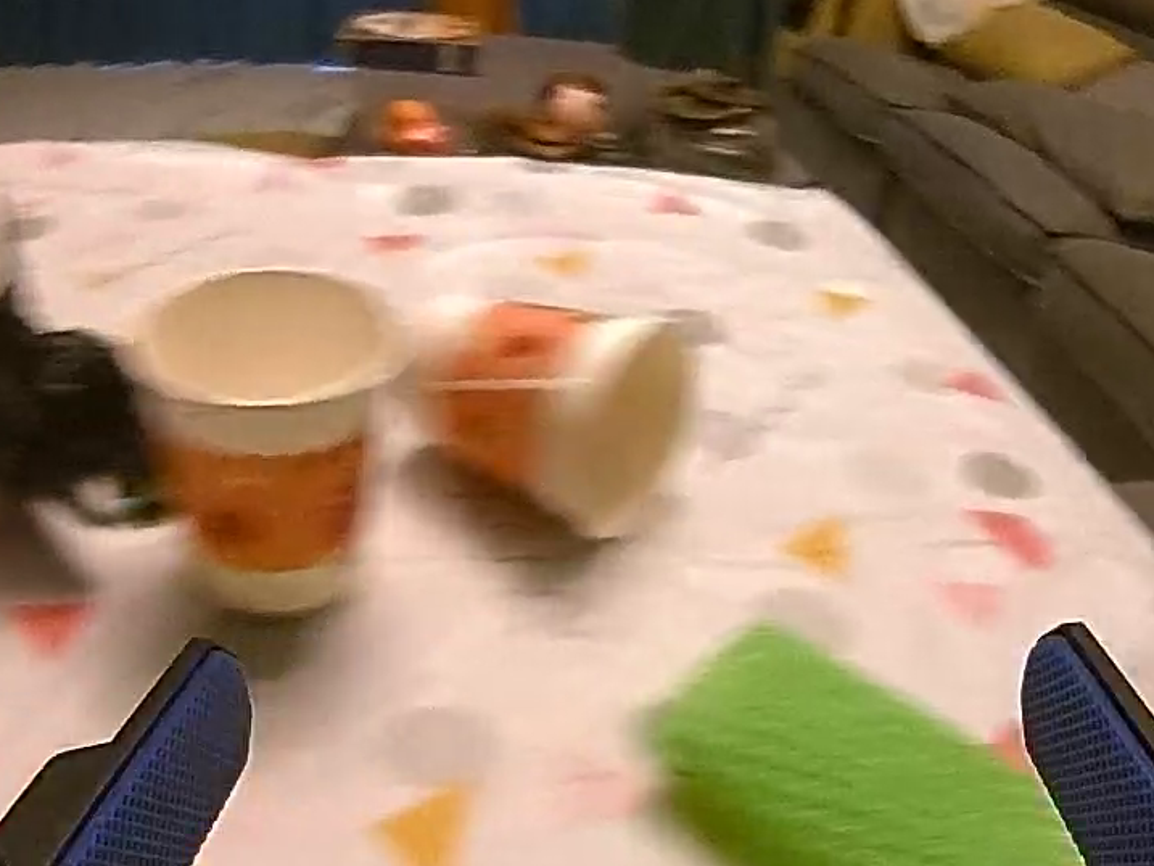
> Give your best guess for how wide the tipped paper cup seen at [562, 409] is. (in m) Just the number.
0.086
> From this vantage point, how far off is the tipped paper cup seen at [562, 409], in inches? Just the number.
10.8
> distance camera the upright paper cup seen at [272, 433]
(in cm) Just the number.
21.5
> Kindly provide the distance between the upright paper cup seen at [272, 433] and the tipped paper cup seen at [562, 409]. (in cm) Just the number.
8.7
